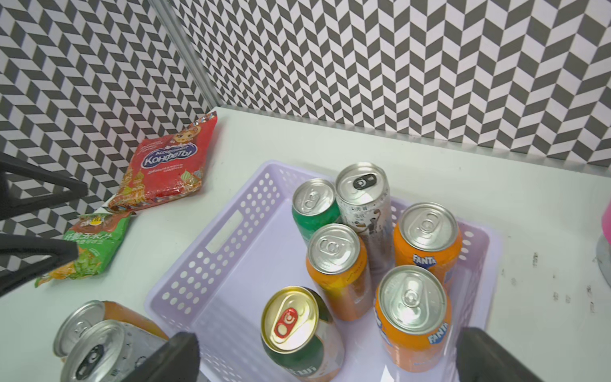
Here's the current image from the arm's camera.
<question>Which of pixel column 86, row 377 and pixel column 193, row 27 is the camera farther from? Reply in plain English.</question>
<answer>Pixel column 193, row 27 is further.</answer>
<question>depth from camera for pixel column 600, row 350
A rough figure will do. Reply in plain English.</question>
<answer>Close to 26 cm.</answer>
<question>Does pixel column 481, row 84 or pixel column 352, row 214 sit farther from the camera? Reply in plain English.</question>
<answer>Pixel column 481, row 84 is further away.</answer>
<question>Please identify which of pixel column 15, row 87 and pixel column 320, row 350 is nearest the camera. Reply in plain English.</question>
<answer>That's pixel column 320, row 350.</answer>
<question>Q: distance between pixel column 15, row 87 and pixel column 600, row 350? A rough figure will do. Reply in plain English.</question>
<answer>It comes to 92 cm.</answer>
